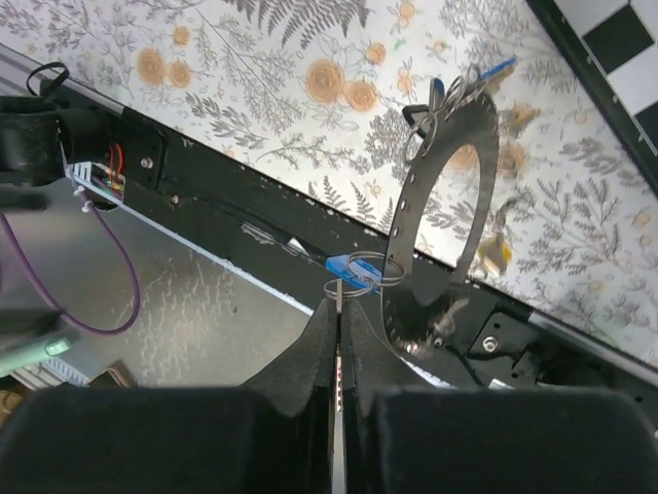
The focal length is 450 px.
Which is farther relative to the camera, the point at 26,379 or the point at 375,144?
the point at 26,379

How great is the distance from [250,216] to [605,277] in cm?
36.6

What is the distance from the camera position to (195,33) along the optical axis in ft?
1.561

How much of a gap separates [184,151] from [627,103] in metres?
0.441

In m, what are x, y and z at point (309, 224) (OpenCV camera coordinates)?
(-0.020, -0.024, 0.488)

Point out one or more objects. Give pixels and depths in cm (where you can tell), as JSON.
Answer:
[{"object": "yellow-headed key", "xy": [491, 250], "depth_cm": 41.9}, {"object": "blue tag", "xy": [351, 269]}, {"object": "large grey keyring", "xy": [403, 216]}]

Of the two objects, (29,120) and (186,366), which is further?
(186,366)

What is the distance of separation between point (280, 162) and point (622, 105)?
315mm

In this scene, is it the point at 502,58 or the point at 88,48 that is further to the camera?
the point at 88,48

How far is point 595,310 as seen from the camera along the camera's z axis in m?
0.398

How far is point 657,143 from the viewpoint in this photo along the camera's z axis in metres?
0.325

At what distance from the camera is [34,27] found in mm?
562

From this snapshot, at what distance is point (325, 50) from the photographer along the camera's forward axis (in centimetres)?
42.6

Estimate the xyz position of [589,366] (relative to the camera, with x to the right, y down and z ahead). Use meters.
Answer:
(0.241, 0.111, 0.400)

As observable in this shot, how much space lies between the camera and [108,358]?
0.707 metres

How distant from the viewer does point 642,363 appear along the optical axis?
15.57 inches

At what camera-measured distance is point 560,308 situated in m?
0.410

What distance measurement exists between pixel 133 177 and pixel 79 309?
0.885 feet
